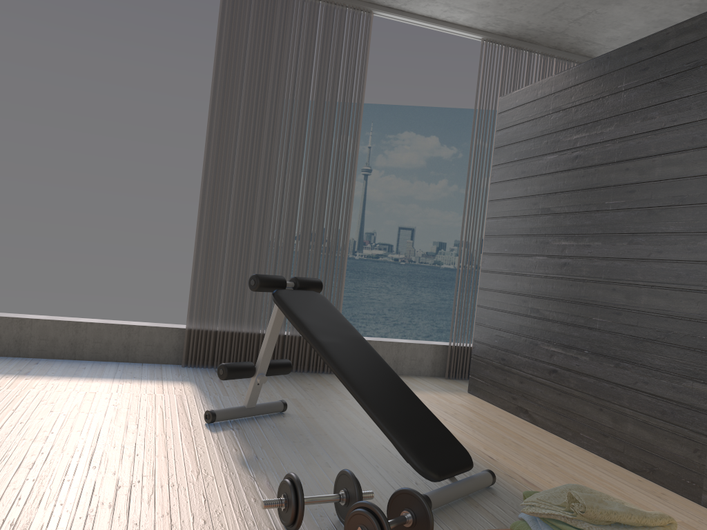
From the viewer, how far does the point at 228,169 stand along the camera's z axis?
4291 millimetres

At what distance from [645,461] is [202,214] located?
3073 mm

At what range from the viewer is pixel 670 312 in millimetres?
2780

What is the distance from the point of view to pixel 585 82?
3.52 metres

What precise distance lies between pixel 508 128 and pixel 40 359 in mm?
3506

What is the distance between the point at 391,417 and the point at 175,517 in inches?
34.7

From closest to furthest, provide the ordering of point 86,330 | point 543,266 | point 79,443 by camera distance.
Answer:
1. point 79,443
2. point 543,266
3. point 86,330

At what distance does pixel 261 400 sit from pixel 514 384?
5.22 ft

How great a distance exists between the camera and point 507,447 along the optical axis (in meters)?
3.10

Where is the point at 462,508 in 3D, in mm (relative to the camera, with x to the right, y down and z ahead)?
(398, 888, 2229)

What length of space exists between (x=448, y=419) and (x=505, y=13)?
2.93m

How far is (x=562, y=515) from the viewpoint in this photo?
183 centimetres

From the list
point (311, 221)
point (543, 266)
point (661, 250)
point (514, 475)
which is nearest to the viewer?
point (514, 475)

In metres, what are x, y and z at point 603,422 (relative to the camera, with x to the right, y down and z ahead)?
(1.27, 0.80, 3.11)

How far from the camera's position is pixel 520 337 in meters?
3.86

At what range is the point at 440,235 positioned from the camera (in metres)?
33.5

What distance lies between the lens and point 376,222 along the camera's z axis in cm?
3421

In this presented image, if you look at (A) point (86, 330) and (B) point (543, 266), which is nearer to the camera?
(B) point (543, 266)

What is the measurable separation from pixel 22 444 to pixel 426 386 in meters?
2.79

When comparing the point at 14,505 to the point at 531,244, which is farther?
the point at 531,244

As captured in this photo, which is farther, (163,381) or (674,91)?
(163,381)

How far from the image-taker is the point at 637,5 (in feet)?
13.5

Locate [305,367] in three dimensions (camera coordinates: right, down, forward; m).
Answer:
(-0.35, 0.76, 4.51)
